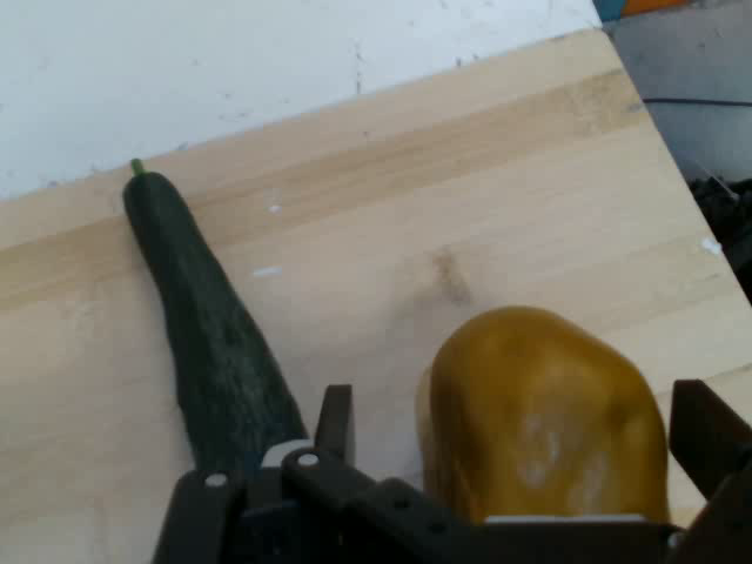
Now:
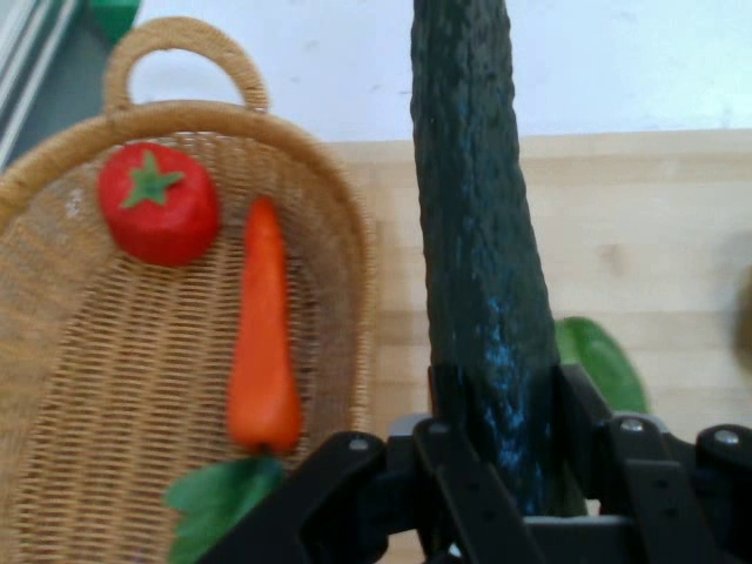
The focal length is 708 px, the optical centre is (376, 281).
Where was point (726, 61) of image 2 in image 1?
out of view
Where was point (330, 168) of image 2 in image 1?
out of view
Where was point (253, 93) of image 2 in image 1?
out of view
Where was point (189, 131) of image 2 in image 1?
out of view
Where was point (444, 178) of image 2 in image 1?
moved
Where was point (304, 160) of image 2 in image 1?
out of view
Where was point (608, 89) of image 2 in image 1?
[136, 85]
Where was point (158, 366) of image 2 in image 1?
out of view
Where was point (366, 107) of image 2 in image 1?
out of view
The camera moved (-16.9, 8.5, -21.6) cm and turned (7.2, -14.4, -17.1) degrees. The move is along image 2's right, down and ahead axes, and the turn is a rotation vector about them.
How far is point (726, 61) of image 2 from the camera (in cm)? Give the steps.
In image 1: out of view, so can't triangulate
Estimated depth ≈ 52.2 cm
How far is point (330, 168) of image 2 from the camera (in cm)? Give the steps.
In image 1: out of view, so can't triangulate
Estimated depth ≈ 41.0 cm
